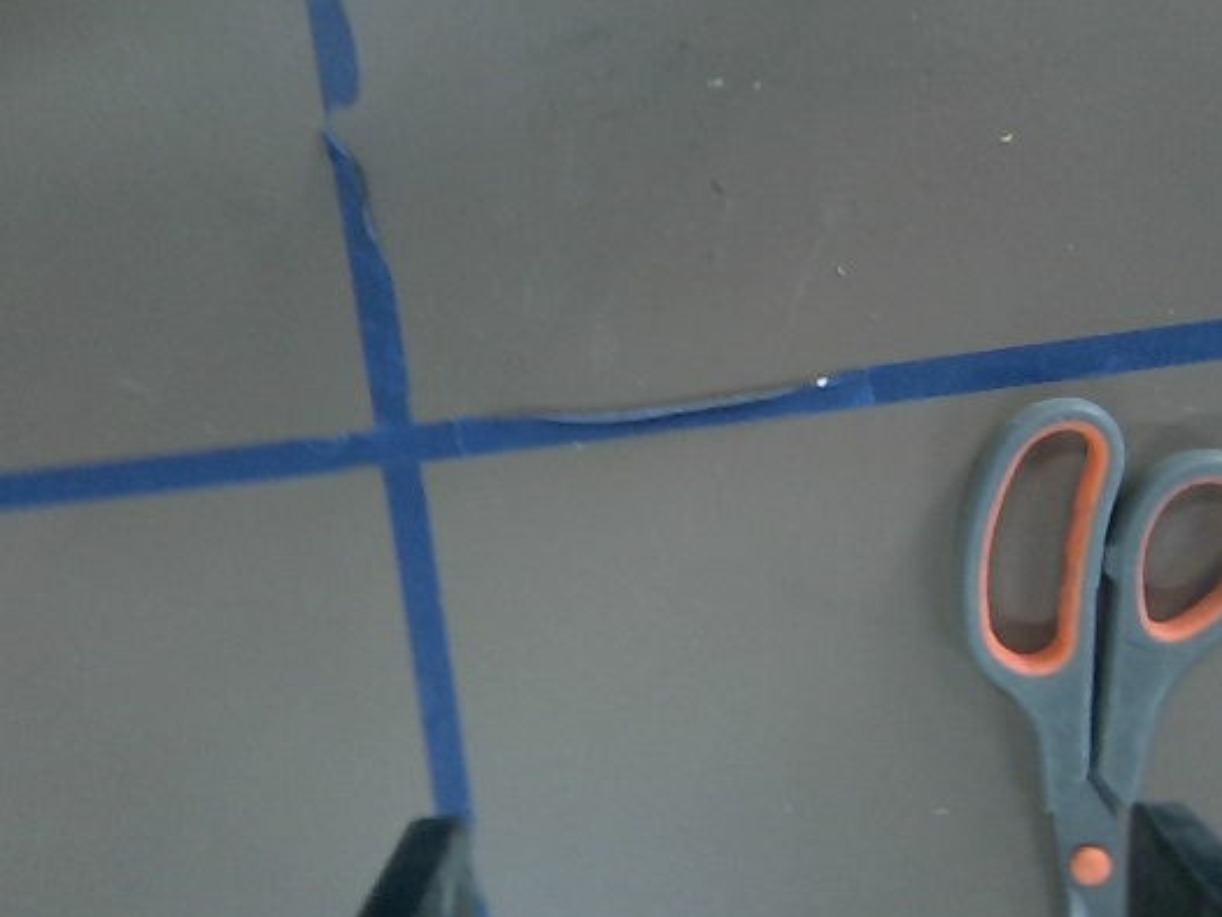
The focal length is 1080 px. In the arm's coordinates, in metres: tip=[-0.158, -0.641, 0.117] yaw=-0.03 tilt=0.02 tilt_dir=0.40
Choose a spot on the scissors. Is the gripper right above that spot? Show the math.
Scissors: at (1092, 687)
Going straight down, the gripper lands at: (755, 630)
Gap right in the picture ≈ 0.088 m
Gap up in the picture ≈ -0.017 m
Picture right, in the arm's axes = (cos(yaw), sin(yaw)) = (cos(-0.03), sin(-0.03)) = (1.000, -0.030)
Picture up, in the arm's axes = (-sin(yaw), cos(yaw)) = (0.030, 1.000)
Move = gap right × picture right + gap up × picture up = 0.088 × (1.000, -0.030) + (-0.017) × (0.030, 1.000) = (0.087, -0.020) m
New position = tip + move = (-0.158, -0.641) + (0.087, -0.020) = (-0.071, -0.661) m
Length of the move = √(0.087² + (-0.020)²) = 0.089 m
Lined up (within 0.02 m)? 0.089 ≥ 0.02, so no
